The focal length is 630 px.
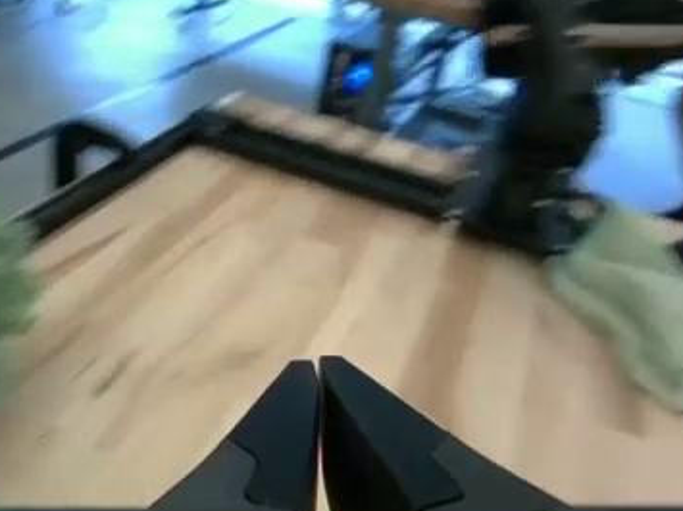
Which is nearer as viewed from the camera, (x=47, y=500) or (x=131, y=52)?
(x=47, y=500)

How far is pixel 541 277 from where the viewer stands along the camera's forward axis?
0.626m

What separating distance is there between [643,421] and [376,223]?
0.293m

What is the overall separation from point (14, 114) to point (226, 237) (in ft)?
8.315

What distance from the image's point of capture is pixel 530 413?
0.461m

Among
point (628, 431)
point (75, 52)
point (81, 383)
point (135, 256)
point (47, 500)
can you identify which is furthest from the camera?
point (75, 52)

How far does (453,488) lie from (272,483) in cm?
1.8

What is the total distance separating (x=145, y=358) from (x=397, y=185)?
1.247 ft

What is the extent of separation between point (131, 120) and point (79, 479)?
2.708 m

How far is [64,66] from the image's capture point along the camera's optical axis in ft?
10.484

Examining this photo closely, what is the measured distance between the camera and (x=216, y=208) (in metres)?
0.611

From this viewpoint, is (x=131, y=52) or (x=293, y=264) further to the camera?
(x=131, y=52)

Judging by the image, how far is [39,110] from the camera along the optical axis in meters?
2.689

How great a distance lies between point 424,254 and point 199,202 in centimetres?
22.7

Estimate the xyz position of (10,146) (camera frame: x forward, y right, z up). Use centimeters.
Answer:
(237.5, -133.8, 44.3)

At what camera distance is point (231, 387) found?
0.418m

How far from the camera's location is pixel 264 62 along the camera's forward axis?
3811mm

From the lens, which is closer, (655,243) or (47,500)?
(47,500)

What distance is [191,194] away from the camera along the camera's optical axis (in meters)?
0.623

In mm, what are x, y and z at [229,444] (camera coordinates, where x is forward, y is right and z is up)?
(70, -13, -22)

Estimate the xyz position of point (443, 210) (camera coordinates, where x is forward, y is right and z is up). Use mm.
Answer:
(668, 102, 46)

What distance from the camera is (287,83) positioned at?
139.98 inches

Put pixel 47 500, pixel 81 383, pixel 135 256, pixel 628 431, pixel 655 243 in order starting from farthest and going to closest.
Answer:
pixel 655 243 > pixel 135 256 > pixel 628 431 > pixel 81 383 > pixel 47 500
